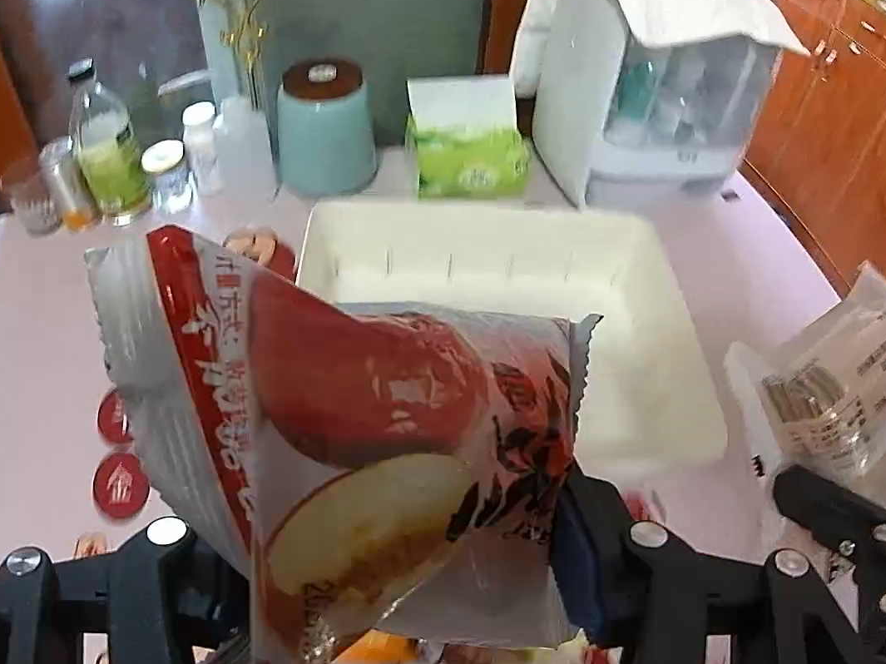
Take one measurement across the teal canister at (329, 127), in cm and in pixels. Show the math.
Real span ≈ 9.7 cm
Edges: (278, 131), (371, 124)
Span in pixels = √((371 - 278)² + (131 - 124)²) = 93 px
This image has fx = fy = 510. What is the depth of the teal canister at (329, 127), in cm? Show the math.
Distance = focal length · real span / span in pixels = 510 · 9.7 / 93 = 53.2 cm
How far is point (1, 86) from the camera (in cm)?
41.9
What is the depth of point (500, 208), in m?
0.428
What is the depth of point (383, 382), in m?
0.077
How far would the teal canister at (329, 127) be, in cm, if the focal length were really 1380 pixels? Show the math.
Distance = focal length · real span / span in pixels = 1380 · 9.7 / 93 = 143.9 cm
